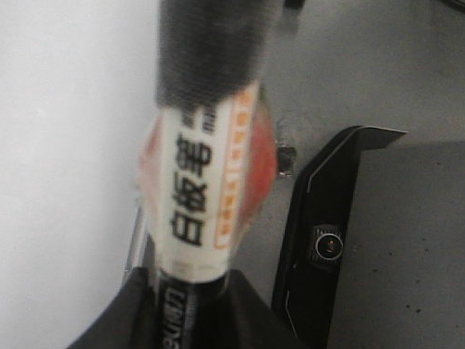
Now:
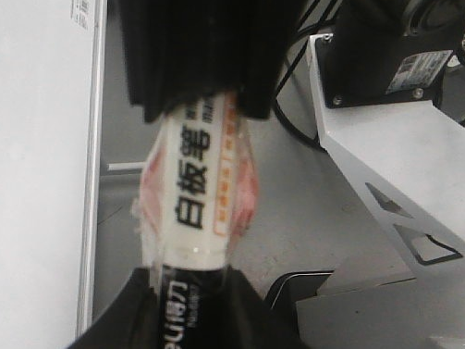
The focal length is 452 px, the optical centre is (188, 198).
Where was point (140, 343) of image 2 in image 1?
on the gripper
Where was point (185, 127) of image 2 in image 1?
moved
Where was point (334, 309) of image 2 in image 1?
[408, 162]
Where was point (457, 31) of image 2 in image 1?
out of view
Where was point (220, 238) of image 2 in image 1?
moved
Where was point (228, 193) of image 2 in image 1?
moved
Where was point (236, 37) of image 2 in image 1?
moved
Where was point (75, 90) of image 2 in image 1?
out of view
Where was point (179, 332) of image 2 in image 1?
moved
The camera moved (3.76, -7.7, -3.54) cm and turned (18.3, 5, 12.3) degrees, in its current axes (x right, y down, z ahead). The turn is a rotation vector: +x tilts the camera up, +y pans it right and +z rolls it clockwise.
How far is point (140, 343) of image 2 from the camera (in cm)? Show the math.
In image 1: it moves with the camera, so can't triangulate
Depth: about 8.8 cm
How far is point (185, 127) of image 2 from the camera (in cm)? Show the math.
In image 1: it moved, so can't triangulate
Depth: about 10.0 cm
